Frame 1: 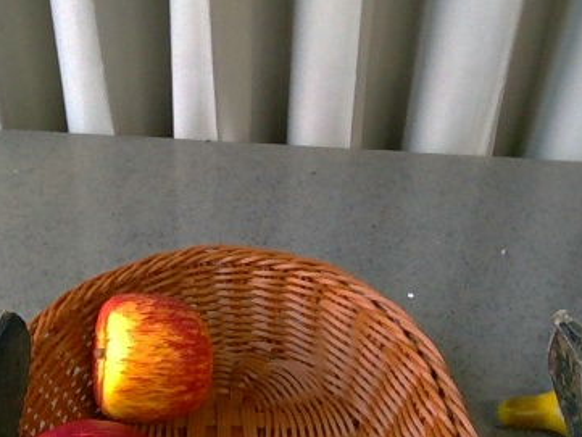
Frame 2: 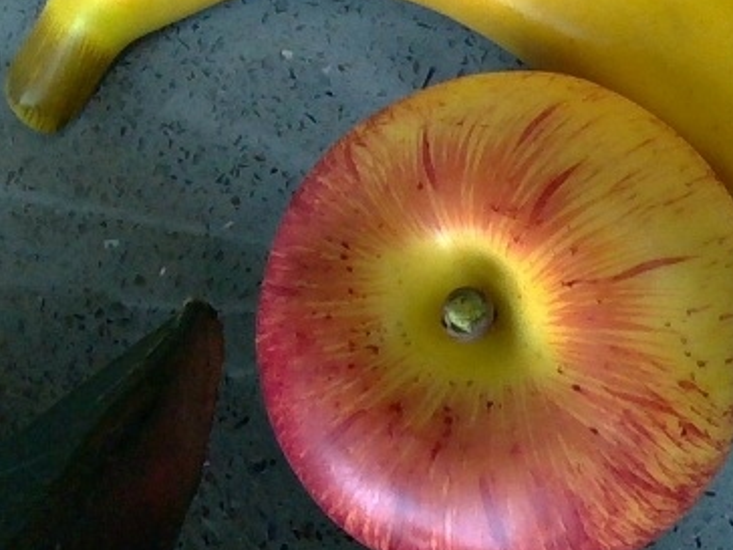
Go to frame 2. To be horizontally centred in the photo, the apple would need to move left.
